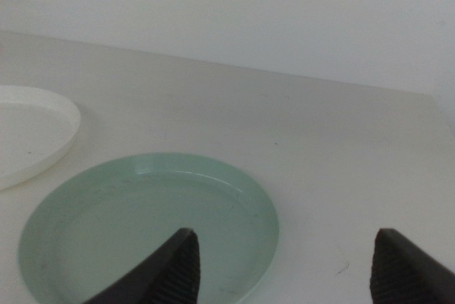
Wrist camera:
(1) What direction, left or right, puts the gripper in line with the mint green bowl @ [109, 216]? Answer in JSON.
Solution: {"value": "left"}
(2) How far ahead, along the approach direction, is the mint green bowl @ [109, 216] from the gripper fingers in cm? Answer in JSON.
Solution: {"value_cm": 18.1}
